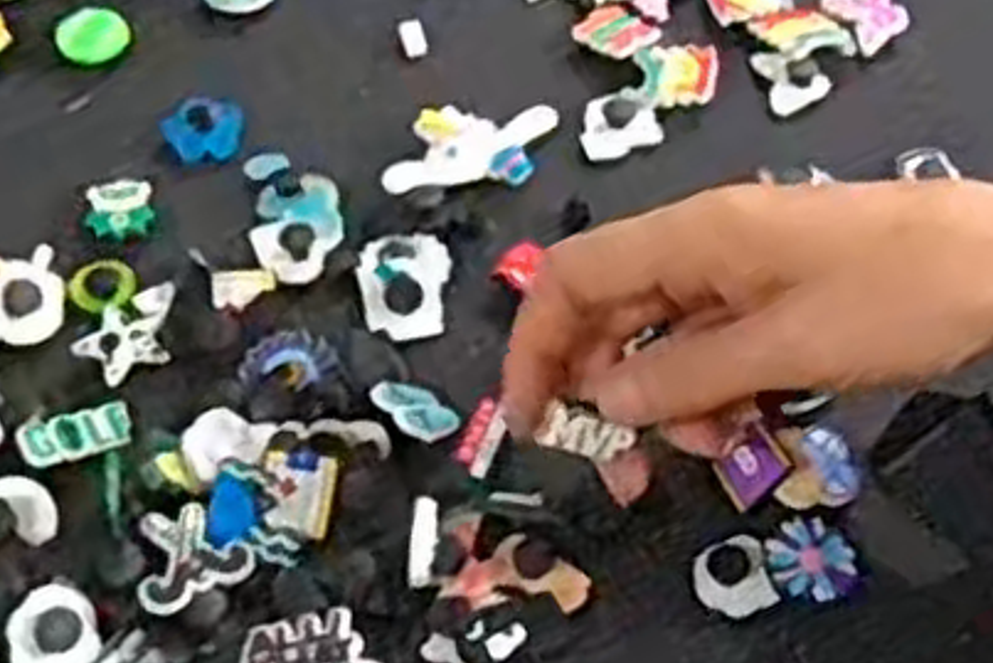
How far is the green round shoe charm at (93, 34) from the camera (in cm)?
51.7
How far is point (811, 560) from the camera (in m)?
0.402
